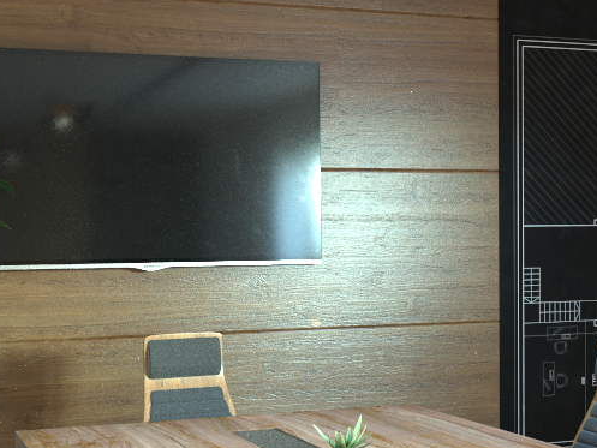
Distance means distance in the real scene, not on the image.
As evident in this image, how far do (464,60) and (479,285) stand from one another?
1382mm

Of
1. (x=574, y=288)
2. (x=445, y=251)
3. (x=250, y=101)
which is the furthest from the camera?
(x=574, y=288)

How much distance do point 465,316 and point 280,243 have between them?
1.33 meters

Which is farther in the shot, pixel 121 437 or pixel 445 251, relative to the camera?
pixel 445 251

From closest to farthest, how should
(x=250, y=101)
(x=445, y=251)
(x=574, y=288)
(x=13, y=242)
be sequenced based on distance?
(x=13, y=242), (x=250, y=101), (x=445, y=251), (x=574, y=288)

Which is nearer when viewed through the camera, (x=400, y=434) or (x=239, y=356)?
(x=400, y=434)

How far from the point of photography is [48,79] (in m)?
5.64

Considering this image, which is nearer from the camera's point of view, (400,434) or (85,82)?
(400,434)

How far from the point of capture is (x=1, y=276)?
5588 mm

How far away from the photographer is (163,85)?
5871 mm

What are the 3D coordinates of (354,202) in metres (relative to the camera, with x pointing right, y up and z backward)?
(0.33, 0.13, -6.35)

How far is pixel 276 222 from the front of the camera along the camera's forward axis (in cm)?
609

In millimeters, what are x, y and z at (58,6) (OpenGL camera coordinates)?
(-1287, 1160, -5740)

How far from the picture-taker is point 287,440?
157 inches

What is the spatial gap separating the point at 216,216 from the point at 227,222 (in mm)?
71

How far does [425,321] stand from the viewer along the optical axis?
21.3ft

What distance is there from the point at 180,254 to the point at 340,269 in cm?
100

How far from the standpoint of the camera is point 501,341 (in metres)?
6.81

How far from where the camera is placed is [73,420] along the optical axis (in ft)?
18.7

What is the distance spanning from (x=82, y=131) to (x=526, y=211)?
2.91 metres

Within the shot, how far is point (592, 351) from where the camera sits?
7065 millimetres

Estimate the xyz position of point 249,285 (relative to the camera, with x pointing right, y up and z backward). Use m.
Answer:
(-0.28, -0.35, -6.09)

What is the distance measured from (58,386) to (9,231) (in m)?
0.88
